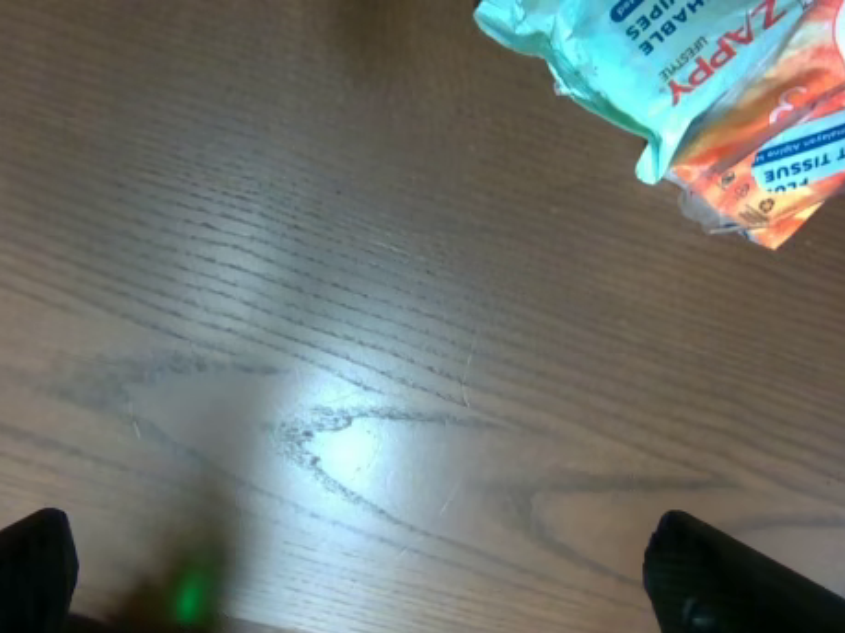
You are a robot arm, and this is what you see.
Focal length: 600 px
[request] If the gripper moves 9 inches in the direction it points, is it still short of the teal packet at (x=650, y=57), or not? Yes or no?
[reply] No.
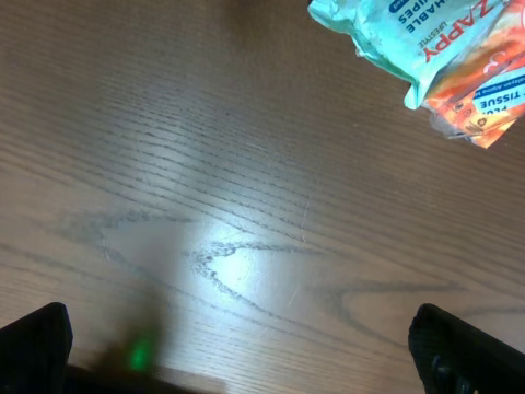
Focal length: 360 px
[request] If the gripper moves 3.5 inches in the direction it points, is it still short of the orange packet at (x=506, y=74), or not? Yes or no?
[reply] Yes.
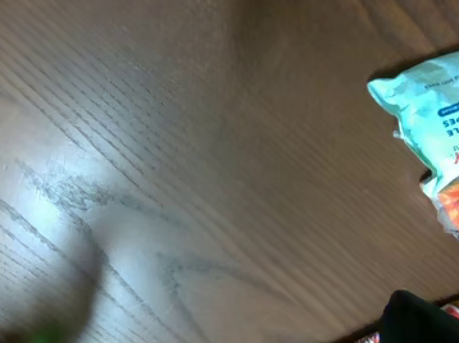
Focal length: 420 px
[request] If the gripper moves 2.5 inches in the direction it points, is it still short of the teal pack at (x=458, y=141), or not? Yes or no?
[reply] Yes.
